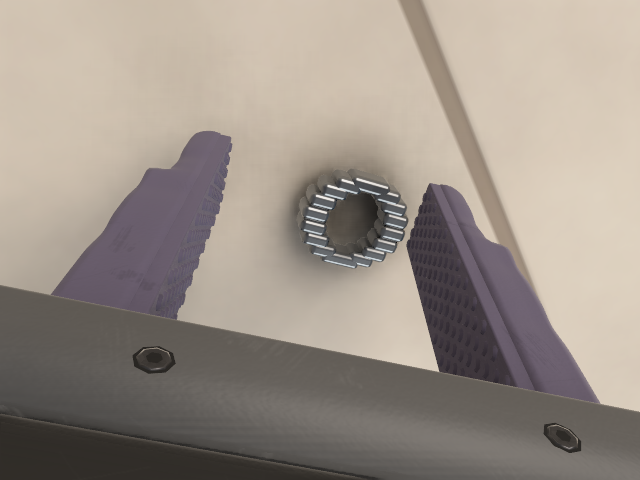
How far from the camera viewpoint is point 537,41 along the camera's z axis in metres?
0.205

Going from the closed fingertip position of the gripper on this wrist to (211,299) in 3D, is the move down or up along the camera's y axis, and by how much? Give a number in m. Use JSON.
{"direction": "down", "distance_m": 0.038}

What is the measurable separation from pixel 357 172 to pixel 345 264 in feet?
0.113

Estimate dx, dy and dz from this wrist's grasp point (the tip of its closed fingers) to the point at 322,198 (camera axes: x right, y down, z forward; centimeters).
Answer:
(0.0, 0.0, 1.6)

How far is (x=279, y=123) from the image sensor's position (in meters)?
0.202

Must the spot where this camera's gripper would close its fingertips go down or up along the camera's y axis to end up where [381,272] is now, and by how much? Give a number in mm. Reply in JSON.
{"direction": "down", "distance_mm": 27}

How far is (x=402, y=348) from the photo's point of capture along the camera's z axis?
258 millimetres

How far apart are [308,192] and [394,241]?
37 mm

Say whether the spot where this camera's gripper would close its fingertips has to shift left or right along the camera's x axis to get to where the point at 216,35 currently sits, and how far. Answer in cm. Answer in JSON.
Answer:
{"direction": "left", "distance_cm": 3.4}

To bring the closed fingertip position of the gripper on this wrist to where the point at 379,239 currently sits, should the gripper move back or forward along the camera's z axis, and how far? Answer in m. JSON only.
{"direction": "forward", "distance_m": 0.028}

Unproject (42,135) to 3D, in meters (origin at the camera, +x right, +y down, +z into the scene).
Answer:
(-0.090, -0.034, 0.190)

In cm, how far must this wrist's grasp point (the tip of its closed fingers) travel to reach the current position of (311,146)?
3.0

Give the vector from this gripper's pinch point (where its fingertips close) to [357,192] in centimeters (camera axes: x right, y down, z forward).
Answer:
(1.2, -0.2, 1.8)

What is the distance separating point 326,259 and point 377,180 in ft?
0.111

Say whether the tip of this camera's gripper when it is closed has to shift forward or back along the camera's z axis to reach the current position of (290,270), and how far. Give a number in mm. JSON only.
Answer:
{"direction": "forward", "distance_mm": 44}

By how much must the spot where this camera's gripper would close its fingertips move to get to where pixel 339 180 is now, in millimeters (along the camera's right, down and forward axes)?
(6, -6, 15)

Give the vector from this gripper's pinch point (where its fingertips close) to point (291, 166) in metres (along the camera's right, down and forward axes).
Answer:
(-0.011, -0.012, 0.025)

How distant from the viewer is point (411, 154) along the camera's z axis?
216 mm

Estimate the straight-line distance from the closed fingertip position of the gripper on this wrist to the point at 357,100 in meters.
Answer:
0.040

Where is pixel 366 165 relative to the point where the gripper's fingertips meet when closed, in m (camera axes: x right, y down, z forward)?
(0.016, -0.013, 0.030)
